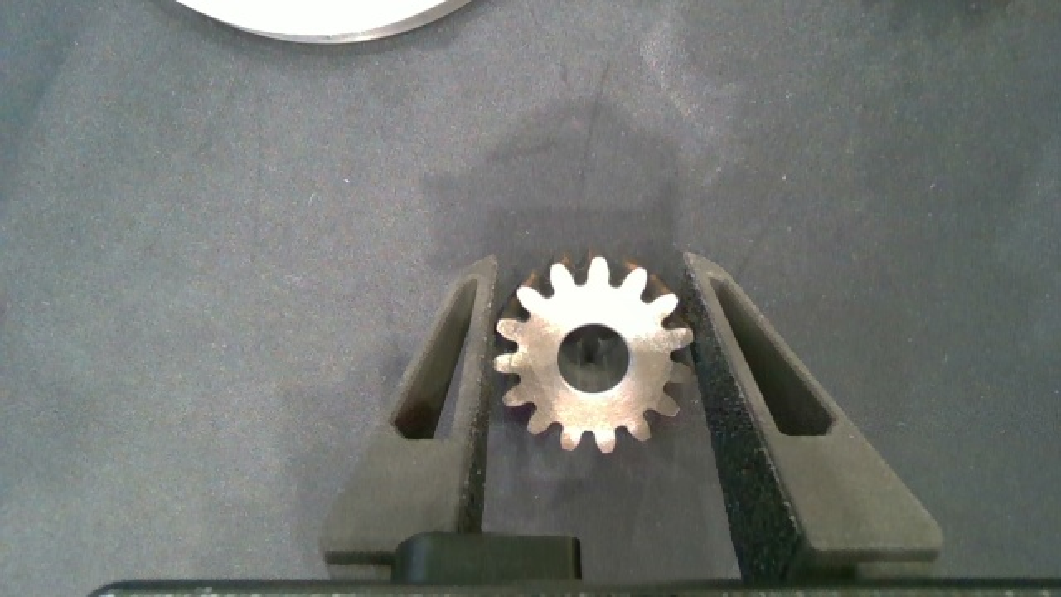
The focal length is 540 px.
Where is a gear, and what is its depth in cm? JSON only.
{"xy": [594, 315], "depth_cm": 11.1}
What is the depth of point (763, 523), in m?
0.075
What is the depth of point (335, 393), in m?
0.143
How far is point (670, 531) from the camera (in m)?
0.143
